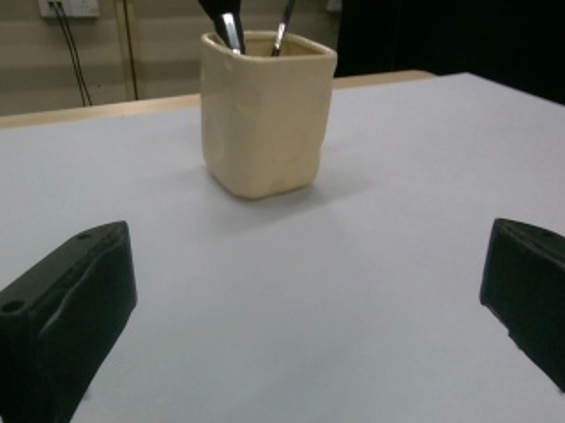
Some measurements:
Quick one: the square beige cup narrower than 62 mm? Yes or no?
Answer: no
From the square beige cup at (265, 92) to the makeup brush at (281, 30): what is the 3D move in camera-relative left/right, up/down and forward/back? [mm]
Answer: right by 12 mm, then up by 68 mm, then forward by 58 mm
